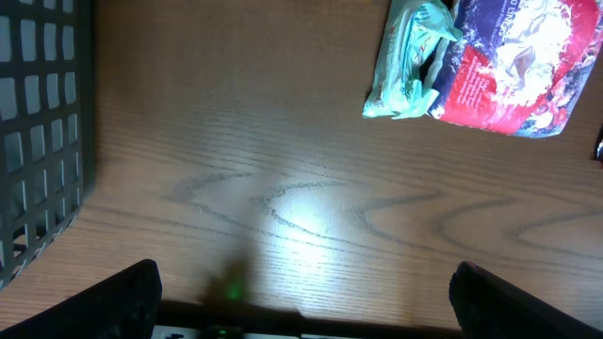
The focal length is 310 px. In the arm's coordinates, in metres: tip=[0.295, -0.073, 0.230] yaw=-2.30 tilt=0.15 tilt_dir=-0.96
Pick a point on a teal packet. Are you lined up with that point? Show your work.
Teal packet: pixel (419, 24)
Where the gripper would land: (295, 132)
Gap right in the picture: about 0.101 m
Gap up in the picture: about 0.101 m
Picture right, in the arm's axes = (cos(yaw), sin(yaw)) = (cos(-2.30), sin(-2.30)) = (-0.666, -0.746)
Picture up, in the arm's axes = (-sin(yaw), cos(yaw)) = (0.746, -0.666)
Move = gap right * picture right + gap up * picture up = 0.101 * (-0.666, -0.746) + 0.101 * (0.746, -0.666) = (0.008, -0.143) m
Goal = tip + move = (0.295, -0.073) + (0.008, -0.143) = (0.303, -0.216) m
Length of the move = sqrt(0.008^2 + (-0.143)^2) = 0.143 m
Lined up (within 0.02 m)? 0.143 >= 0.02, so no
